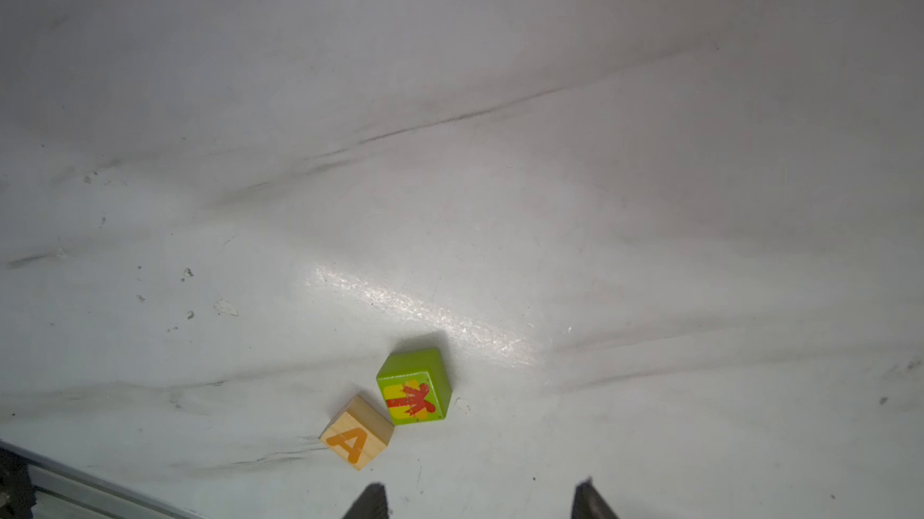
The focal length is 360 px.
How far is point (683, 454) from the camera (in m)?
0.191
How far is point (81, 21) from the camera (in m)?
0.149
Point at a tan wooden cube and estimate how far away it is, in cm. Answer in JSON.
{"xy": [360, 431], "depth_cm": 19.6}
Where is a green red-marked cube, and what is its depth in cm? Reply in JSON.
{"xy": [413, 382], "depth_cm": 17.2}
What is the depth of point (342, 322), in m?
0.188
